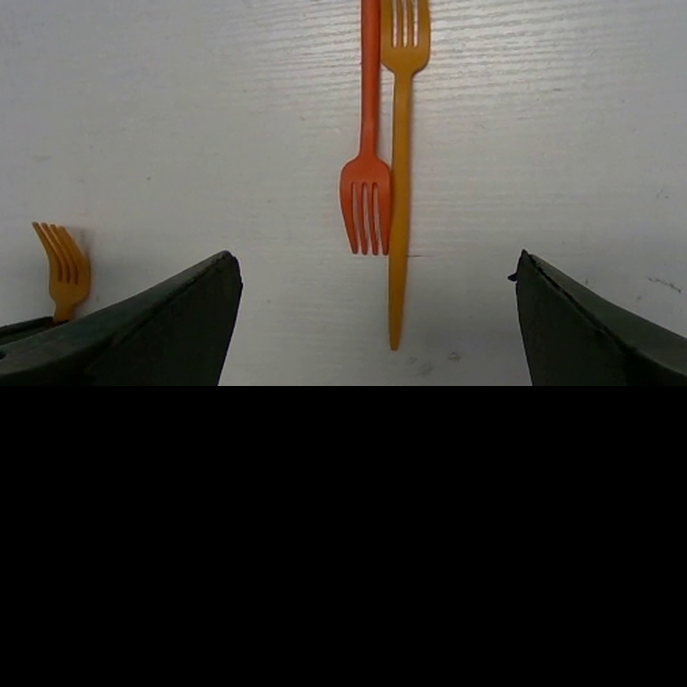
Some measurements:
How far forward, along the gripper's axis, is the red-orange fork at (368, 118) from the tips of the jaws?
Around 4.1 in.
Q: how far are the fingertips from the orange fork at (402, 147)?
Around 4.2 in.
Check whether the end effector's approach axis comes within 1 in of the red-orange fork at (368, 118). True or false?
False.
